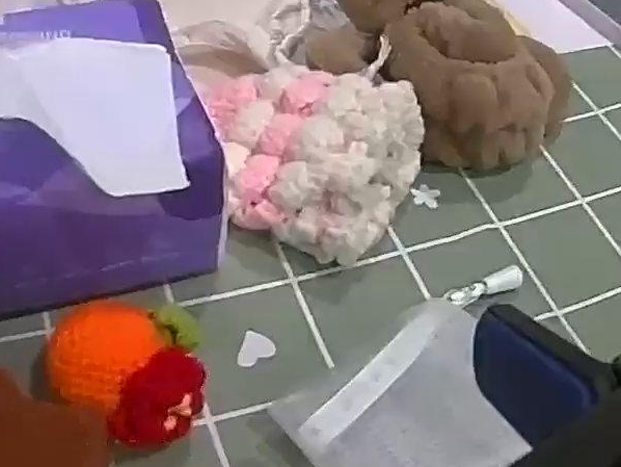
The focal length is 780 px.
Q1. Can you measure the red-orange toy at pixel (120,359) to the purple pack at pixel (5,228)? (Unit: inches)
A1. 2.1 inches

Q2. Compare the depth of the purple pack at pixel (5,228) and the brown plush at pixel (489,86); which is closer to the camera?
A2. the purple pack

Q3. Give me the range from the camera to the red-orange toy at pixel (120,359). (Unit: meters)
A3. 0.221 meters

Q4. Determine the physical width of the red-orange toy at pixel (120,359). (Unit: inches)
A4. 1.9 inches

